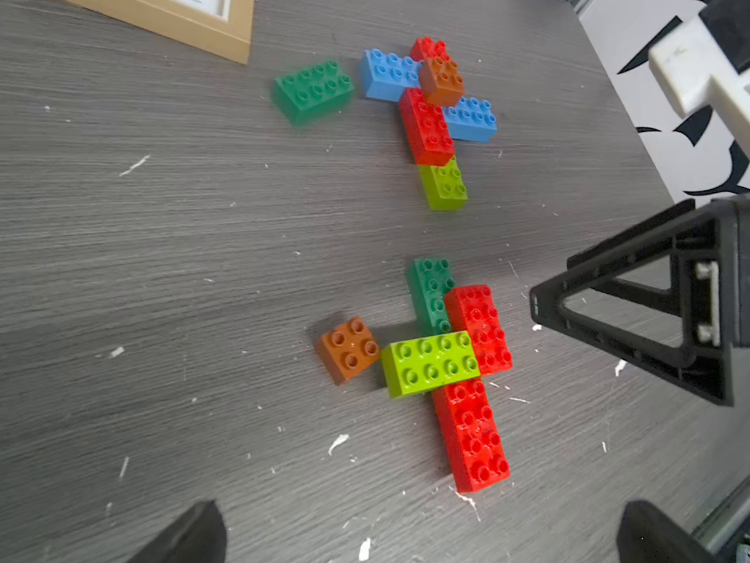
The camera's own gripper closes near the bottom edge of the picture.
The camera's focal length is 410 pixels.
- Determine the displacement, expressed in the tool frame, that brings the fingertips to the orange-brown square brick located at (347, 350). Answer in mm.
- The gripper should go 43 millimeters to the left, 66 millimeters down and 165 millimeters forward.
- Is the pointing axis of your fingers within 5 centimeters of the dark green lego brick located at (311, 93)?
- No
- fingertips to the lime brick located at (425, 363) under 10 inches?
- Yes
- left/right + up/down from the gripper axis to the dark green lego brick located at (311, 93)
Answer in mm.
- The sideways and vertical offset from the gripper's axis to the dark green lego brick located at (311, 93) is 84 millimeters to the left and 72 millimeters up.
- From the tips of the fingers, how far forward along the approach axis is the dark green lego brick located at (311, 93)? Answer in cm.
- 30.9 centimeters or so.
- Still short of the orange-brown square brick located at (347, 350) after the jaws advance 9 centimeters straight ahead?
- Yes
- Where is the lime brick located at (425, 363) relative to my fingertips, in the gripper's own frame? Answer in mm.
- Using the gripper's own axes, the move from the fingertips to the lime brick located at (425, 363) is 8 millimeters to the right, 75 millimeters down and 163 millimeters forward.
